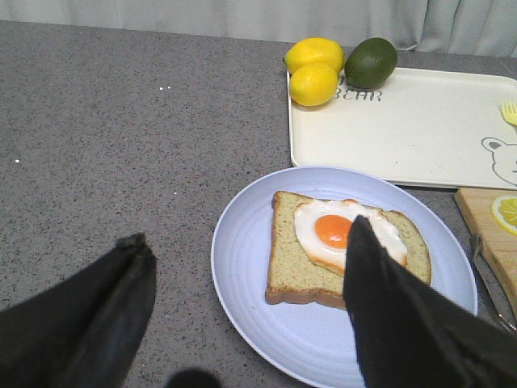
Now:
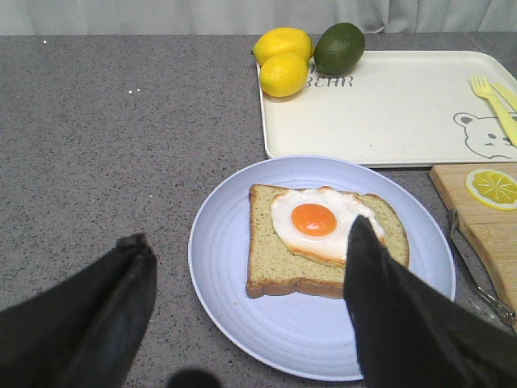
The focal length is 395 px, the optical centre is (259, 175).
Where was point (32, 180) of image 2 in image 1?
[61, 167]
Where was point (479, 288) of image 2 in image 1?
[500, 315]
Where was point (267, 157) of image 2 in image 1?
[292, 165]
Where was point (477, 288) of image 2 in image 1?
[498, 315]
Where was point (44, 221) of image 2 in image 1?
[70, 208]
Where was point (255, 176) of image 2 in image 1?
[280, 183]
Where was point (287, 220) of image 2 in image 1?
[310, 229]
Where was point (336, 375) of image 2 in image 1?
out of view
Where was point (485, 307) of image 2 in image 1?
hidden
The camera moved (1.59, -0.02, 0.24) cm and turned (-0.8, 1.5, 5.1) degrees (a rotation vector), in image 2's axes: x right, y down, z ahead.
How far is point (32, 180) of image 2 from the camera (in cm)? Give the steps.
Match in image 1: (61, 167)
Lens distortion: small
Corrected for the turn = (61, 167) rotated by (0.8, -1.5, -5.1) degrees = (48, 180)
Shift in x = 48 - 32 = 16 px
Pixels from centre = 48 - 259 = -211 px
Depth = (focal length × move right - pixels from centre × move ahead) / shift = (395 × 1.59 - (-211) × 0.24) / 16 = (628.05 - (-50.64)) / 16 = 678.69 / 16 = 42.4 cm
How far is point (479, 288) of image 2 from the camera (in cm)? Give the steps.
Match in image 1: (500, 315)
Lens distortion: small
Corrected for the turn = (500, 315) rotated by (0.8, -1.5, -5.1) degrees = (496, 286)
Shift in x = 496 - 479 = 17 px
Pixels from centre = 496 - 259 = 237 px
Depth = (focal length × move right - pixels from centre × move ahead) / shift = (395 × 1.59 - 237 × 0.24) / 17 = (628.05 - 56.88) / 17 = 571.17 / 17 = 33.6 cm
